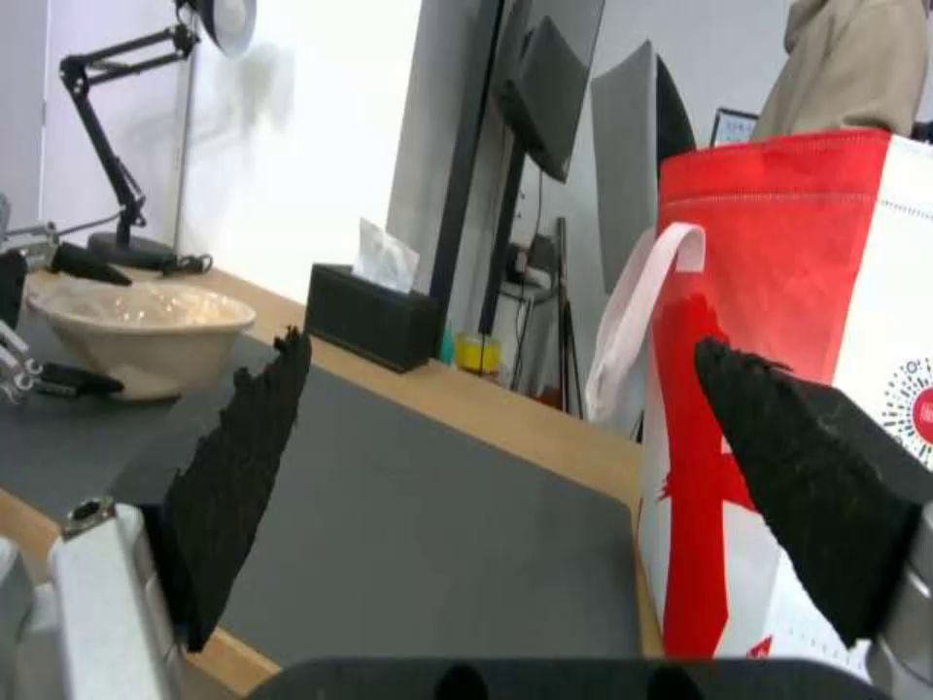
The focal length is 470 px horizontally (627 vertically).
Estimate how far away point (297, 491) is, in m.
0.43
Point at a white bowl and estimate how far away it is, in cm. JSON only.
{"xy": [156, 336], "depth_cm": 46.3}
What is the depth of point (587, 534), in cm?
51.8
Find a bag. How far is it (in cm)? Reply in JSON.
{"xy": [788, 254], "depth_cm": 24.4}
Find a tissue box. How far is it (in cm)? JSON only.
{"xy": [374, 322], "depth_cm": 87.5}
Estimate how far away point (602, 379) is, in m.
0.34
